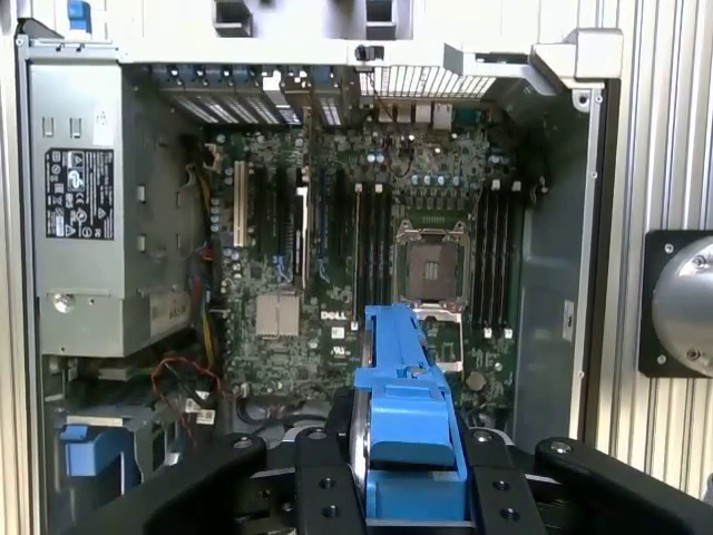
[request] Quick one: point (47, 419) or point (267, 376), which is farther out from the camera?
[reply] point (267, 376)
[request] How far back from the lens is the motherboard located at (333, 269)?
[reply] 45.7 centimetres
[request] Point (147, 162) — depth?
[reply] 34.3 centimetres
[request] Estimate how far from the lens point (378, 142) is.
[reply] 44.3 centimetres
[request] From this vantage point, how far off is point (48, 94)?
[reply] 30.3 centimetres
